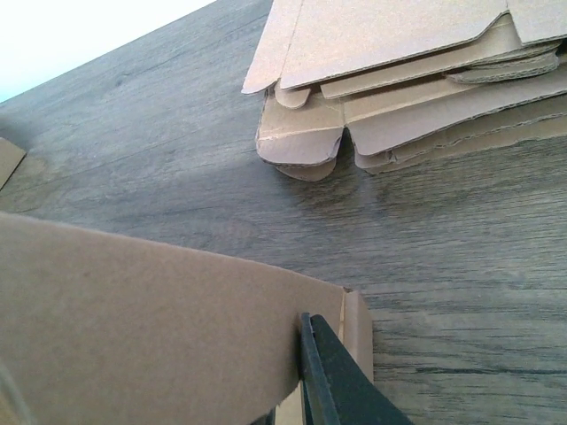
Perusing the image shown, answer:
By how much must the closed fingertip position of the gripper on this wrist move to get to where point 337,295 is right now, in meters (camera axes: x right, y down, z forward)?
(0.020, -0.003, 0.036)

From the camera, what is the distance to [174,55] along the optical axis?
388 mm

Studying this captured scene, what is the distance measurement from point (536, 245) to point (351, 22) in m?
0.172

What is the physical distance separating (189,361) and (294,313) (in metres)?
0.043

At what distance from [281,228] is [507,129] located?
0.124m

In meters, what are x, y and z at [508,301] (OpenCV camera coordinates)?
(0.091, 0.036, 0.138)

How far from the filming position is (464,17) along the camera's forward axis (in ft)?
0.579

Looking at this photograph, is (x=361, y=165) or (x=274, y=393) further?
(x=361, y=165)

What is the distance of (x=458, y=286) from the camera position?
14.9cm

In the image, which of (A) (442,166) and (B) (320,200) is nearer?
(A) (442,166)

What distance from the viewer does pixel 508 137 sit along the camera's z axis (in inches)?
6.37

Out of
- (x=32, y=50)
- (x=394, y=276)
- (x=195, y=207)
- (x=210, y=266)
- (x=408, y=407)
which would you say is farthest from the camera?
(x=32, y=50)

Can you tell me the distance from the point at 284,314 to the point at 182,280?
3.8 centimetres

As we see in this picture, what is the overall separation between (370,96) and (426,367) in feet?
0.504

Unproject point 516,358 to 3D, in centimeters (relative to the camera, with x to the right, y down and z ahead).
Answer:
(8.8, 5.5, 12.8)

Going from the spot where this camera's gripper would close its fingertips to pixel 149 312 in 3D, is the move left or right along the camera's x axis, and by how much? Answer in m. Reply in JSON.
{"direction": "left", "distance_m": 0.022}

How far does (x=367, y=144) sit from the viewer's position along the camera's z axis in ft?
0.564

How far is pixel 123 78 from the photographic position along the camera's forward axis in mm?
419

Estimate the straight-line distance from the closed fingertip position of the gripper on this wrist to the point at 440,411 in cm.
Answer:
8.0

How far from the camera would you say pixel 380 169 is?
18.9 cm

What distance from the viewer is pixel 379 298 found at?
6.31 inches

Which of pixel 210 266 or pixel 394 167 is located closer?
pixel 210 266

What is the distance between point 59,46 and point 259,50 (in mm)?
433

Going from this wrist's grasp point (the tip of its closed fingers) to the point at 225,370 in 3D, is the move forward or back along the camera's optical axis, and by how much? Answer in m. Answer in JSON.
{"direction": "back", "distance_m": 0.035}

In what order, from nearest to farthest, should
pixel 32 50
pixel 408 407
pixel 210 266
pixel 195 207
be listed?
1. pixel 210 266
2. pixel 408 407
3. pixel 195 207
4. pixel 32 50

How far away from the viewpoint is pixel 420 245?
6.46 inches

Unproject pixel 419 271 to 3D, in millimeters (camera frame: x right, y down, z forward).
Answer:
(63, 27, 159)
